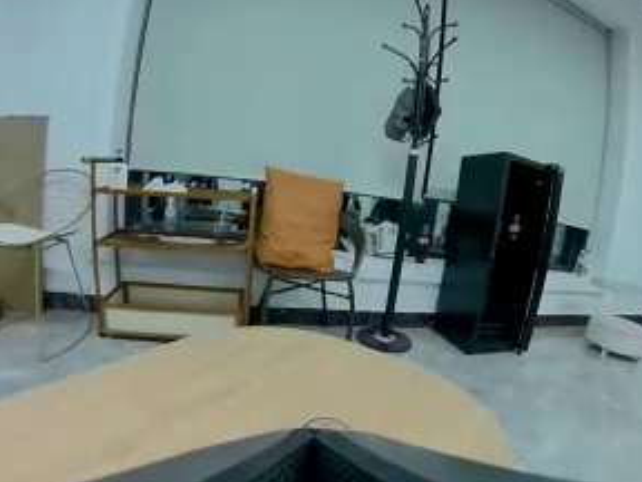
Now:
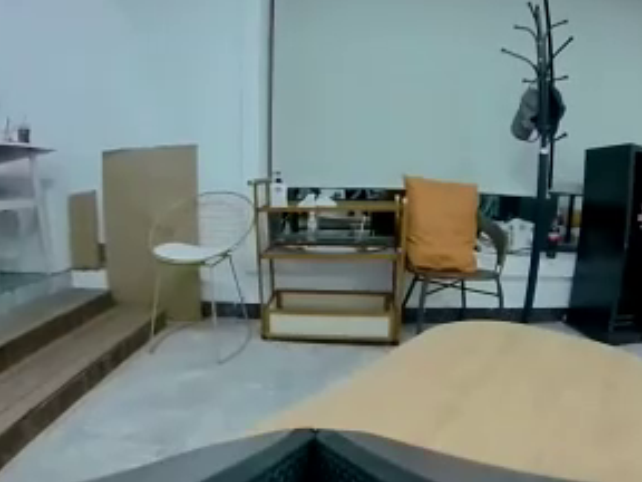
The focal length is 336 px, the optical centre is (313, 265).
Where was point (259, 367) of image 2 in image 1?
[86, 366]
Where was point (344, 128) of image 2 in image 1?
[211, 112]
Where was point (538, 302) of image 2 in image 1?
[401, 306]
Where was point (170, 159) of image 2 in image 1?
[19, 131]
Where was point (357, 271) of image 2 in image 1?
[211, 265]
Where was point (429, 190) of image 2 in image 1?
[289, 184]
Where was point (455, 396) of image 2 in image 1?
[140, 427]
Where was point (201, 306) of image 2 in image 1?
[44, 297]
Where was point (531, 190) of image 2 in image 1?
[398, 192]
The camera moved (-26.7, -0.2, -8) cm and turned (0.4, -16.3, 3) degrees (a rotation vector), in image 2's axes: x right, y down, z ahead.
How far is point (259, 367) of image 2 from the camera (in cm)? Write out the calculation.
Match in image 1: (86, 366)
Lens distortion: too large to triangulate
Depth by eye ≈ 136.9 cm
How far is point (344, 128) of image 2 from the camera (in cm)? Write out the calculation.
Match in image 1: (211, 112)
Lens distortion: too large to triangulate
Depth by eye ≈ 182.6 cm
